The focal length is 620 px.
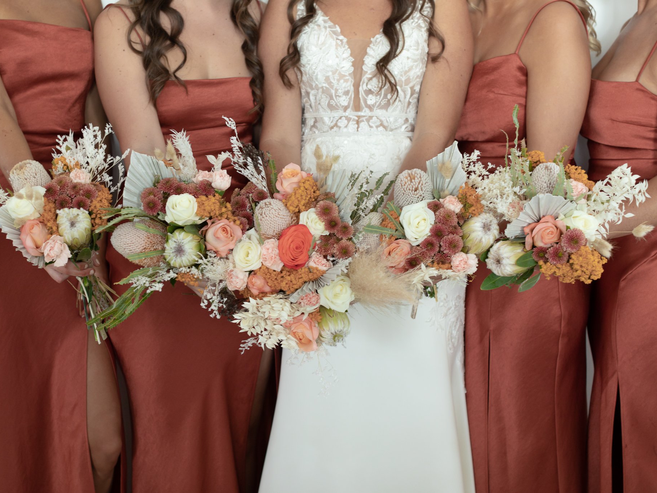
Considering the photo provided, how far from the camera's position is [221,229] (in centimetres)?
184

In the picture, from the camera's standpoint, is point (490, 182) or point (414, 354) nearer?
point (490, 182)

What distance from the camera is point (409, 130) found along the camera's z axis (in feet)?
8.05

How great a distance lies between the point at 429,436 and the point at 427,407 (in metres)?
0.10

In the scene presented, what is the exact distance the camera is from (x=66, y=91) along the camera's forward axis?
2533 mm

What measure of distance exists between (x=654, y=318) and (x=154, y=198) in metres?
1.84

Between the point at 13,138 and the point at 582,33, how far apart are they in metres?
2.16

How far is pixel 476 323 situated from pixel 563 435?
1.84 feet

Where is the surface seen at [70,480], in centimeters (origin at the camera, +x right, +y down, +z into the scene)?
(-99, 90, 239)

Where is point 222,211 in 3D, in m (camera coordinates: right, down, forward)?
(-0.32, -0.11, 1.89)

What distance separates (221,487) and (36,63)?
183 centimetres

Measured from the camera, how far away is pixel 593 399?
255 centimetres

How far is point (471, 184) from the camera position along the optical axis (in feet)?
6.17

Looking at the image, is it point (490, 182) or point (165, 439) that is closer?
point (490, 182)

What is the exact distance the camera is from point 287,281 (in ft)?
5.81

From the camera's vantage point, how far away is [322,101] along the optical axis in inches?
97.1

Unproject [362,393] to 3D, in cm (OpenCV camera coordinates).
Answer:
(12, 52, 220)

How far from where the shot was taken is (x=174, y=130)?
98.9 inches

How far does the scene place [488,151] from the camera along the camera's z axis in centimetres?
251

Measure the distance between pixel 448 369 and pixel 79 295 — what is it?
1435 millimetres

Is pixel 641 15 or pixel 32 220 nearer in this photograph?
pixel 32 220
